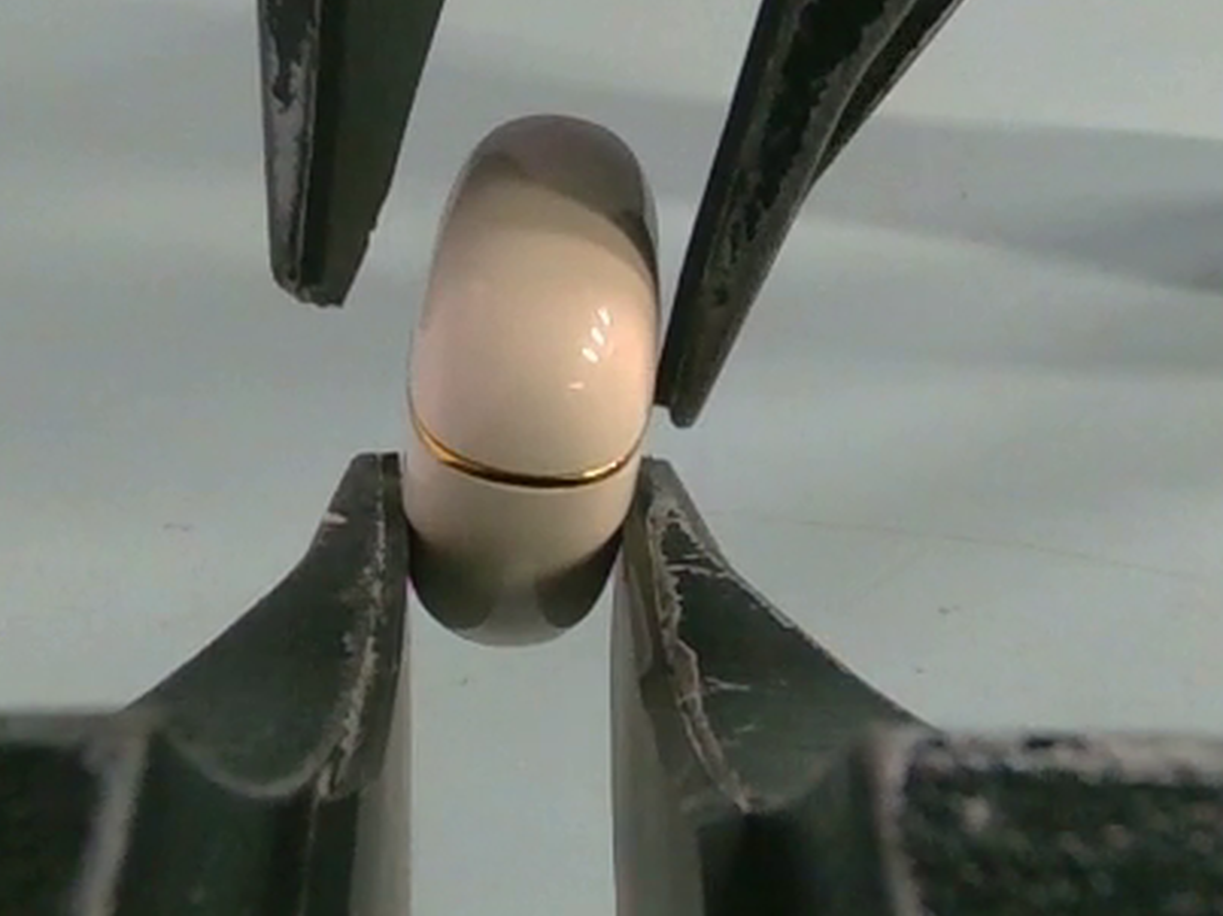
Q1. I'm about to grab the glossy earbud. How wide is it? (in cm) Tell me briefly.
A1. Around 2.2 cm across.

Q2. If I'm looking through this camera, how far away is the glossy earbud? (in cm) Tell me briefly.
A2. About 11.2 cm.

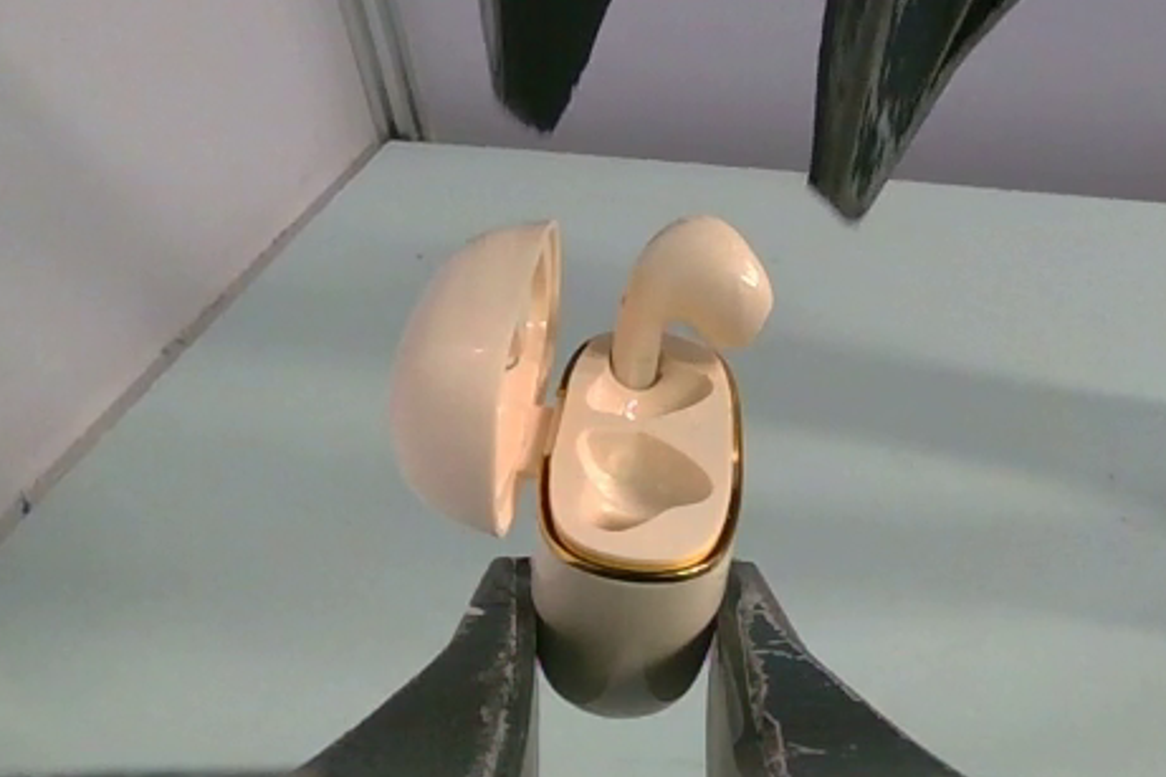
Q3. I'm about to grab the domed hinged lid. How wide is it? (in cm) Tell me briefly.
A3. Around 1.7 cm across.

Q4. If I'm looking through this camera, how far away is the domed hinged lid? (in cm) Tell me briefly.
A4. About 11.7 cm.

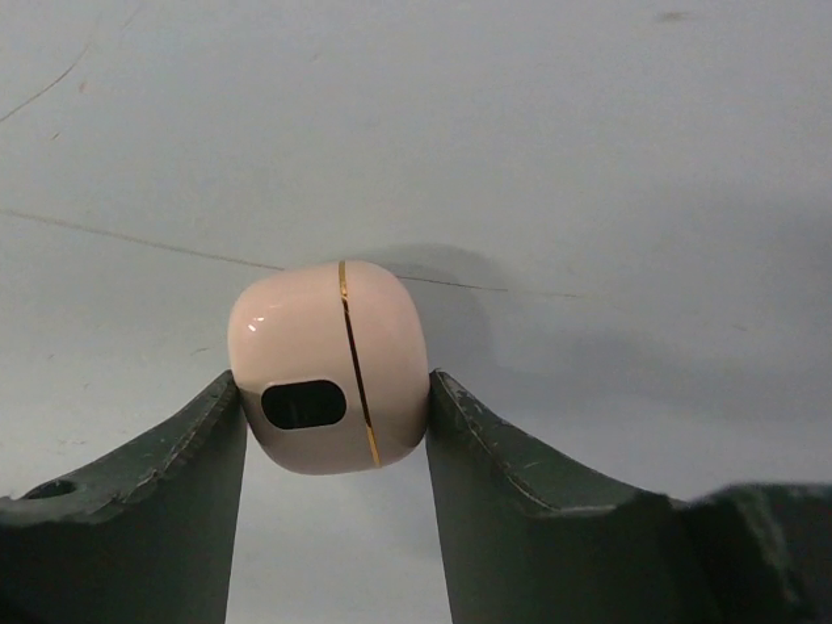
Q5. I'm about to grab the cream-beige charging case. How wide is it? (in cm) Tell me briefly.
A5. Around 4.2 cm across.

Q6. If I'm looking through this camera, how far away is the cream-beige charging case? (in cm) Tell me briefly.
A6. About 12.0 cm.

